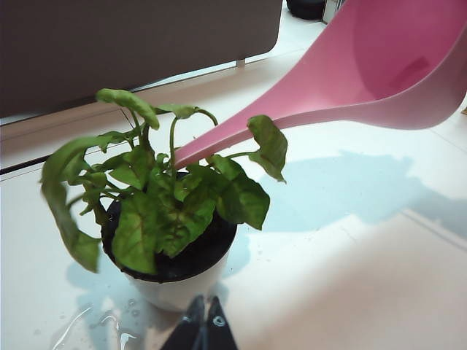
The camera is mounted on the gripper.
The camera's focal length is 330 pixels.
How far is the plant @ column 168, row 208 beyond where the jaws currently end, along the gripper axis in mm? ~138 mm
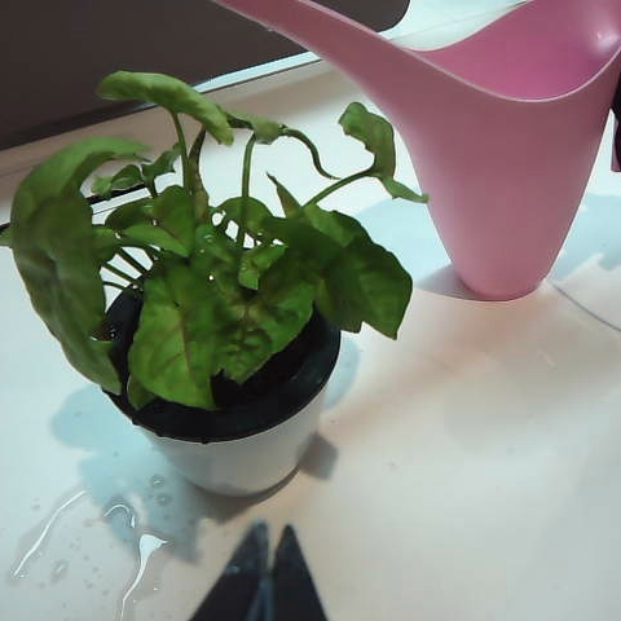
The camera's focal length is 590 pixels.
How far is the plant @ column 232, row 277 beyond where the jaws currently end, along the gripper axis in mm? ~154 mm
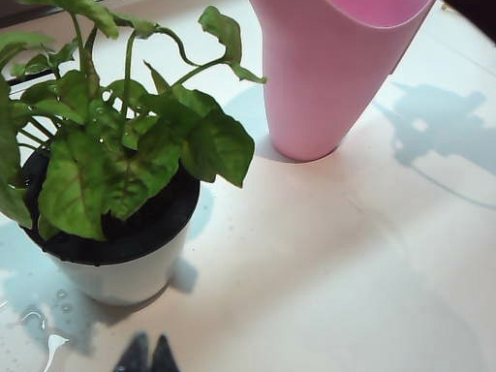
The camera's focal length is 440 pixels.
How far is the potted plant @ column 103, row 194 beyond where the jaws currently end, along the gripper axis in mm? ~122 mm
